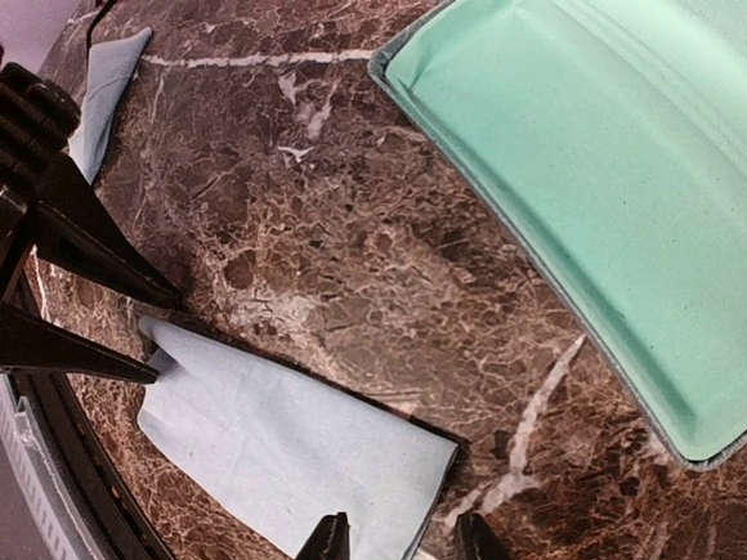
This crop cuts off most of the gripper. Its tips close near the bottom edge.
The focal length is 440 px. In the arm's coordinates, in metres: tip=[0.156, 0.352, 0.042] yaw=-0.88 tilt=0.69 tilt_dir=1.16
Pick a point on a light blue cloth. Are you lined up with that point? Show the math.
Light blue cloth: at (112, 58)
Where the gripper would land, going straight down: (438, 501)
Error right in the picture ~ -0.212 m
Error up in the picture ~ 0.241 m
Picture right, in the arm's axes = (cos(yaw), sin(yaw)) = (cos(-0.88), sin(-0.88)) = (0.637, -0.771)
Picture up, in the arm's axes = (-sin(yaw), cos(yaw)) = (0.771, 0.637)
Move = error right * picture right + error up * picture up = -0.212 * (0.637, -0.771) + 0.241 * (0.771, 0.637) = (0.051, 0.317) m
New position = tip + move = (0.156, 0.352) + (0.051, 0.317) = (0.207, 0.669) m
Length of the move = sqrt(0.051**2 + 0.317**2) = 0.321 m
Lined up (within 0.02 m)? 0.321 >= 0.02, so no
